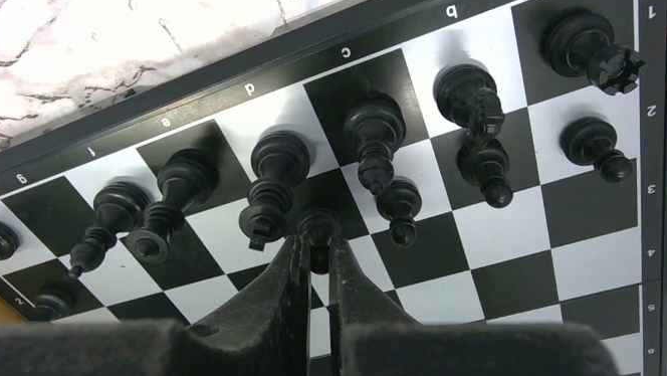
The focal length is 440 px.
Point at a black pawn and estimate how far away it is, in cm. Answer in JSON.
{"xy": [590, 137], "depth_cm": 13.5}
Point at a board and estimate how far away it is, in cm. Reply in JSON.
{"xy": [561, 257], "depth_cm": 17.1}
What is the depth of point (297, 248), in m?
0.127
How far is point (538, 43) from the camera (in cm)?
12.5
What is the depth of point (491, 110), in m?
0.107
